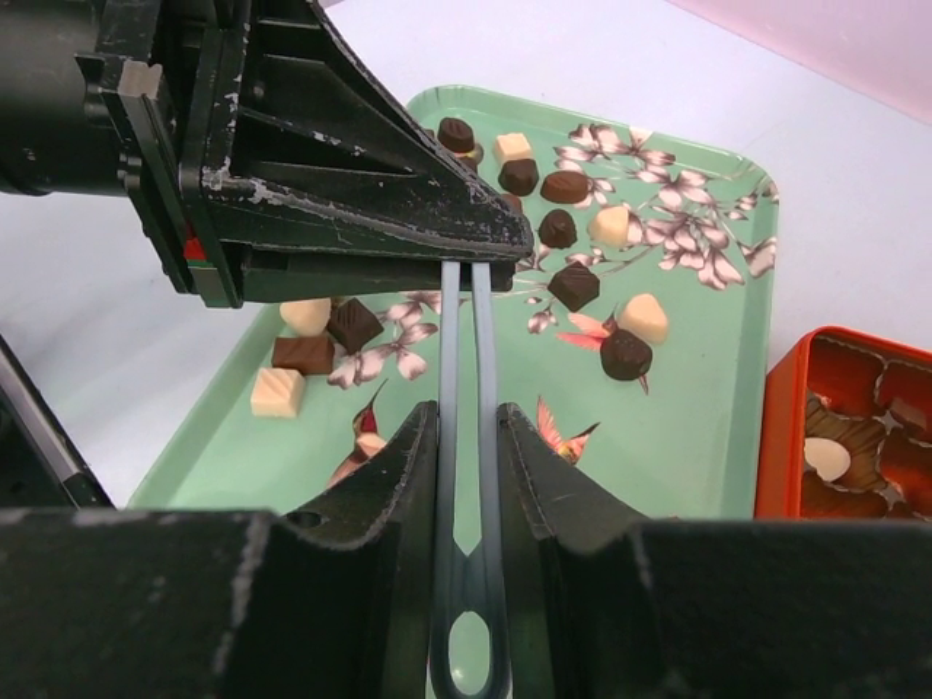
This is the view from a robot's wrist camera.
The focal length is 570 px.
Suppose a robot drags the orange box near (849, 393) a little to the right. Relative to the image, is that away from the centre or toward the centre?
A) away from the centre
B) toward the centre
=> A
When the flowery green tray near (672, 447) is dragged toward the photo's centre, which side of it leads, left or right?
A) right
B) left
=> B
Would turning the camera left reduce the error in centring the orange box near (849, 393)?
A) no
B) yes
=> A
